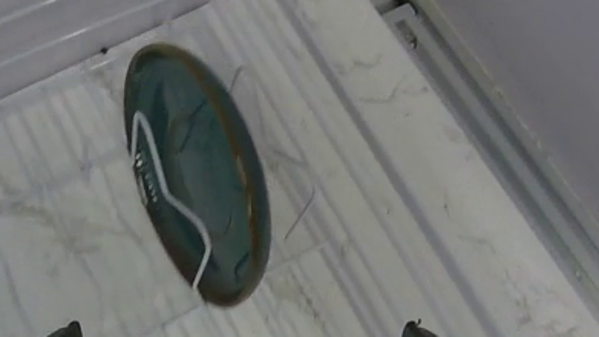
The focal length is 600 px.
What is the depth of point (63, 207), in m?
0.378
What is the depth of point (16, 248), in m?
0.370
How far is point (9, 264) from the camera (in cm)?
36.7
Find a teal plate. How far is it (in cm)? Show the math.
Location: (196, 175)
Opposite edges: (154, 42), (241, 303)
Size in pixels = √((241 − 154)² + (303 − 42)²) = 275 px
Actual size ≈ 13.1 cm
Distance from the camera = focal length × actual size ÷ size in pixels = 600 × 13.1 ÷ 275 = 28.6 cm
